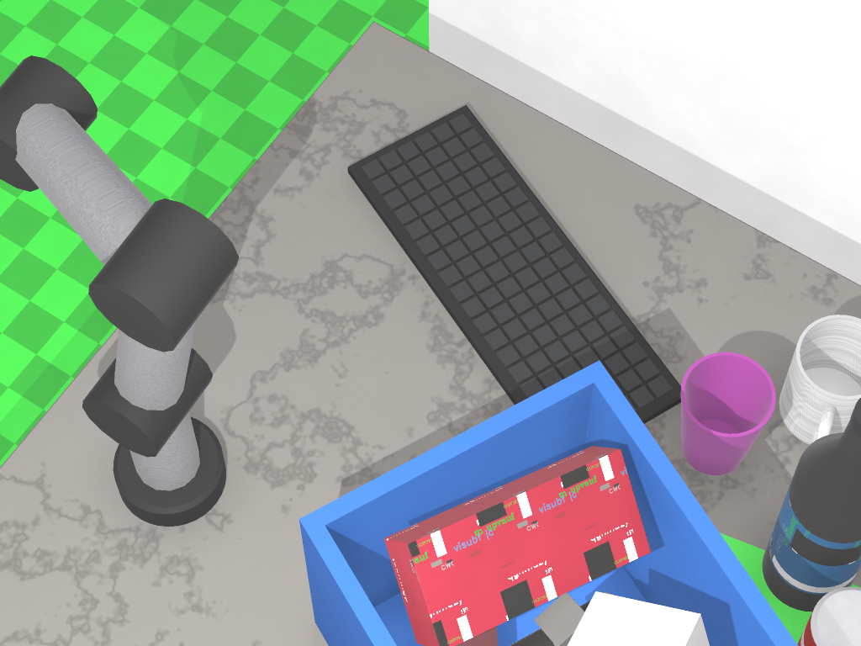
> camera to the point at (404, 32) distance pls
2.74 m
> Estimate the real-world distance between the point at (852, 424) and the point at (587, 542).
0.21 m
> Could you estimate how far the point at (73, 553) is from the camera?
1.71 m
